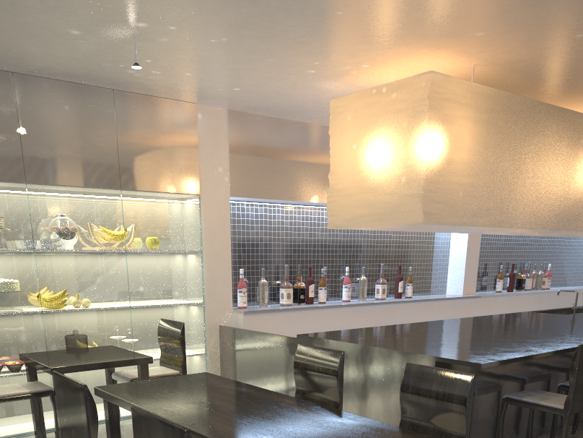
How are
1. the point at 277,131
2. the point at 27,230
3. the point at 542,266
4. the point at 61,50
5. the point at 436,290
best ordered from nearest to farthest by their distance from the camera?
the point at 61,50 < the point at 27,230 < the point at 277,131 < the point at 436,290 < the point at 542,266

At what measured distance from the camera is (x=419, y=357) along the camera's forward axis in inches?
71.1

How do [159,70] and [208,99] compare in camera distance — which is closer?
[159,70]

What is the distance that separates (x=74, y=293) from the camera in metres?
2.30

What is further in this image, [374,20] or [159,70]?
[159,70]

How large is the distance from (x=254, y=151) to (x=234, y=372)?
0.95m

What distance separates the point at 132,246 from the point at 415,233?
1849 mm

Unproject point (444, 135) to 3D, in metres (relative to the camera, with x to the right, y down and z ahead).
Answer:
(0.47, -0.23, 2.06)

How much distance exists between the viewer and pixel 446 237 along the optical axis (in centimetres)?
391

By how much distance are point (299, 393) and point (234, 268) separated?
50.5 inches

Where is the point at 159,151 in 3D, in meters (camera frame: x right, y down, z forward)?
(-0.52, -0.24, 2.57)

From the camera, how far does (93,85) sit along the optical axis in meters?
2.43

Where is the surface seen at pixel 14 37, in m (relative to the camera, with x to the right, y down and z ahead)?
(-0.77, -0.46, 1.94)

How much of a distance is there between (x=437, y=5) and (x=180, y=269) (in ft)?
4.46

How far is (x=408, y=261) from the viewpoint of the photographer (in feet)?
12.1

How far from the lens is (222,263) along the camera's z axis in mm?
2737

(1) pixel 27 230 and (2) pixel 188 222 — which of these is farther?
(2) pixel 188 222

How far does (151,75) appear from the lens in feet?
7.58

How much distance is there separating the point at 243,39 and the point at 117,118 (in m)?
0.73

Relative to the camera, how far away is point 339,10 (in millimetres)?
1762

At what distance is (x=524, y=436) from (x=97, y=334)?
1.69 m

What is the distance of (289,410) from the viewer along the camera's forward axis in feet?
4.28

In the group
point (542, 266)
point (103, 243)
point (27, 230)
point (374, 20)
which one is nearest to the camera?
point (374, 20)
